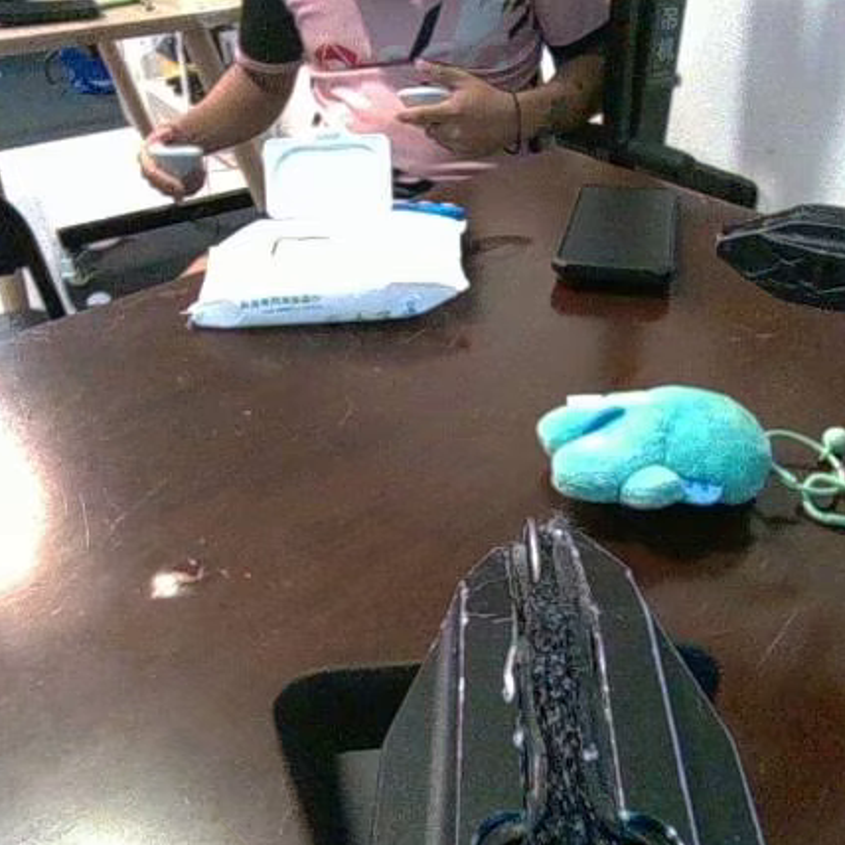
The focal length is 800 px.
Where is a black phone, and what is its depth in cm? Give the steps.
Location: (618, 243)
Opposite edges: (562, 235), (675, 240)
Apparent size = √((675 − 562)² + (240 − 235)²) = 113 px
Physical size ≈ 7.3 cm
Depth = focal length × physical size / apparent size = 800 × 7.3 / 113 = 51.7 cm
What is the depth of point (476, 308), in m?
0.496
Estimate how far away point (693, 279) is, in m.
0.514
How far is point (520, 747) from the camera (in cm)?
7.1
